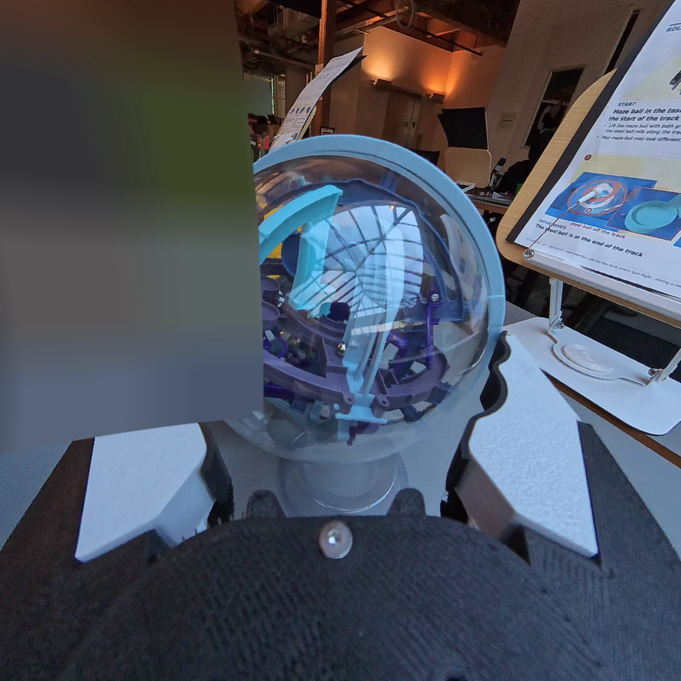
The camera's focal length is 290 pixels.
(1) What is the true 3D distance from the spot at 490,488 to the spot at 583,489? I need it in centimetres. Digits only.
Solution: 2.0
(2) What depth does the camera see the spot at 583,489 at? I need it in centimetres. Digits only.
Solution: 6.2
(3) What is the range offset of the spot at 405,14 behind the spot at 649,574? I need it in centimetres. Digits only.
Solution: 472.0
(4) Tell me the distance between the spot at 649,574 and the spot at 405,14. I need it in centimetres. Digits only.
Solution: 730.9
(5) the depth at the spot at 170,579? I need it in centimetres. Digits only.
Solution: 4.5
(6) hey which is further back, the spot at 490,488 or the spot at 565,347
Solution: spot at 565,347
